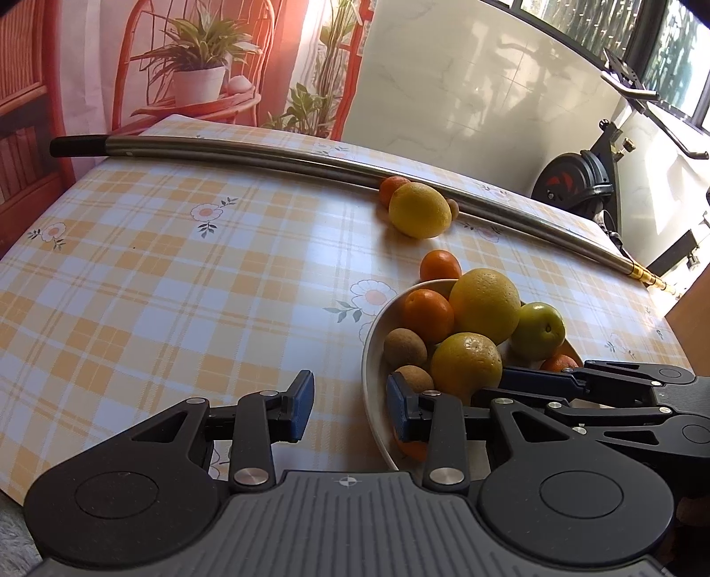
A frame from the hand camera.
Prompt: To slide the green apple horizontally in the image until it touches the lemon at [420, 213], which way does the green apple move, left or right?
(A) left
(B) right
Response: A

Prompt: If I pad the canvas so the green apple ends up centred, which side needs the extra padding, right or left?
(A) left
(B) right
Response: B

Prompt: A scan reads the image's pixels row by row starting from the bottom. Which does it reach first, the green apple or the lemon?
(A) the green apple
(B) the lemon
Response: A

Prompt: In a y-up frame laid over the photo, is the y component of the offset vector from the green apple toward the lemon negative or positive?
(A) negative
(B) positive
Response: B

